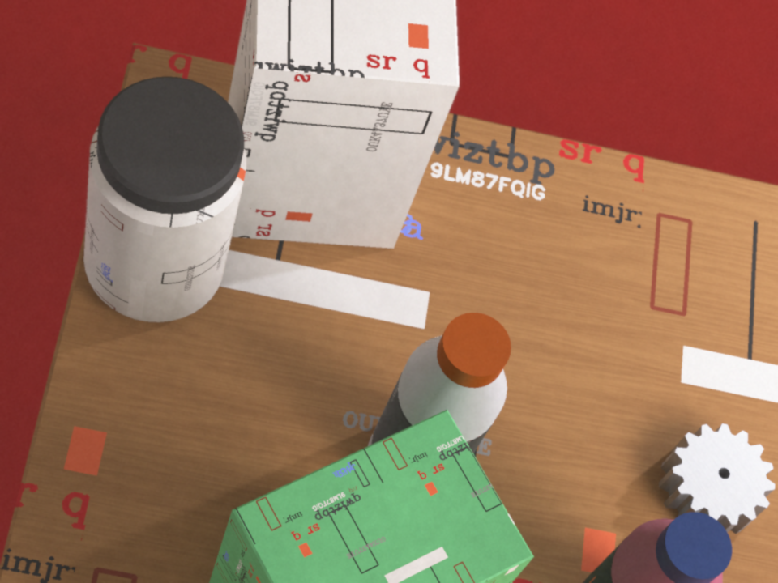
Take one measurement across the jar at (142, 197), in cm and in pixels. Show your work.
True size ≈ 7.0 cm
Edges: (87, 194), (238, 203)
Size in pixels = √((238 - 87)² + (203 - 194)²) = 151 px
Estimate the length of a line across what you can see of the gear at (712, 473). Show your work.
True size ≈ 5.4 cm
Edges: (666, 458), (770, 492)
Size in pixels = √((770 - 666)² + (492 - 458)²) = 109 px
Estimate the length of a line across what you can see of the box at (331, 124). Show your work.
True size ≈ 9.3 cm
Edges: (241, 124), (442, 124)
Size in pixels = 442 - 241 = 201 px
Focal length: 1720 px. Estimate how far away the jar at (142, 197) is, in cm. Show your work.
Distance = focal length · true size / size in pixels = 1720 · 7.0 / 151 = 79.7 cm
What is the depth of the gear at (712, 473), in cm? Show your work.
Distance = focal length · true size / size in pixels = 1720 · 5.4 / 109 = 85.2 cm
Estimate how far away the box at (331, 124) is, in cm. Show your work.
Distance = focal length · true size / size in pixels = 1720 · 9.3 / 201 = 79.6 cm
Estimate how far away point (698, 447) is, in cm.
86.8
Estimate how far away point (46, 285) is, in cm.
161.2
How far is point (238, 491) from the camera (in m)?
0.836
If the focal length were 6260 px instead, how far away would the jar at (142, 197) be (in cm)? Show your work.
Distance = focal length · true size / size in pixels = 6260 · 7.0 / 151 = 290.2 cm
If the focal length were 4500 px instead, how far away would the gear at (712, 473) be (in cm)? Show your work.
Distance = focal length · true size / size in pixels = 4500 · 5.4 / 109 = 222.9 cm
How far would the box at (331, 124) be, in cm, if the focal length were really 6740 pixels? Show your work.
Distance = focal length · true size / size in pixels = 6740 · 9.3 / 201 = 311.9 cm
